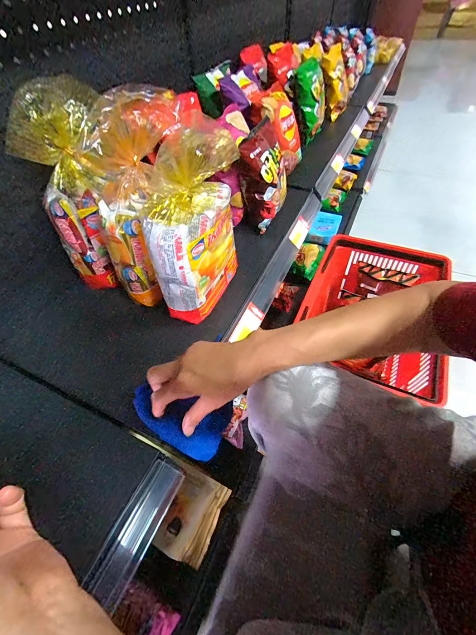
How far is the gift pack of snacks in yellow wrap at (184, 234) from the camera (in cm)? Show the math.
Endpoints: (193, 123), (189, 322)
Actual size ≈ 30.3 cm
Size in pixels = √((193 - 189)² + (322 - 123)²) = 199 px
Focal length ≈ 280 px
Depth = focal length × actual size / size in pixels = 280 × 30.3 / 199 = 42.6 cm
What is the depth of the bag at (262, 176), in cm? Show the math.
Endpoints: (252, 129), (269, 226)
Actual size ≈ 21.0 cm
Size in pixels = √((269 - 252)² + (226 - 129)²) = 98 px
Depth = focal length × actual size / size in pixels = 280 × 21.0 / 98 = 60.0 cm
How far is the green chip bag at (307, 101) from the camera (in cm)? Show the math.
Endpoints: (305, 60), (314, 137)
Actual size ≈ 23.8 cm
Size in pixels = √((314 - 305)² + (137 - 60)²) = 78 px
Depth = focal length × actual size / size in pixels = 280 × 23.8 / 78 = 85.4 cm
